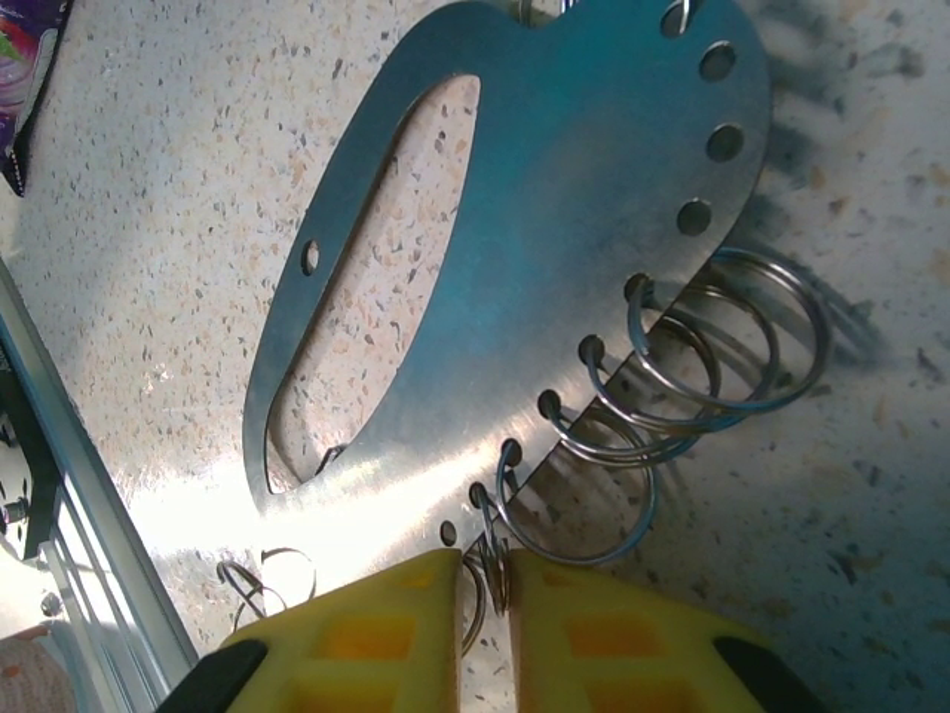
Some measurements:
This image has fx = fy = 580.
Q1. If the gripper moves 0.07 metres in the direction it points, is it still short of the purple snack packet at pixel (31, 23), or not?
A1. yep

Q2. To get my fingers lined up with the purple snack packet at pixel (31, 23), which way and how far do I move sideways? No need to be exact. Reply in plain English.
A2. Roughly 0.16 metres left for the purple snack packet at pixel (31, 23).

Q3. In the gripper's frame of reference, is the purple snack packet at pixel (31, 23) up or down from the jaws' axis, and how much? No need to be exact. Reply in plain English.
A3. The purple snack packet at pixel (31, 23) is 0.09 metres up.

